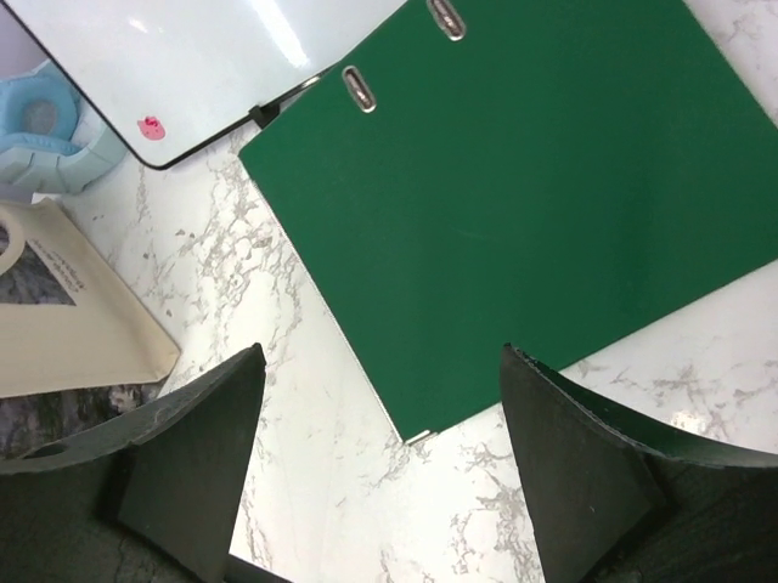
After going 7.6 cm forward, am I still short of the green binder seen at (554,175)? Yes.
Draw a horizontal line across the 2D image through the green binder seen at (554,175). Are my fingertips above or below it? Below.
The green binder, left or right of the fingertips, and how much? 11.6 cm right.
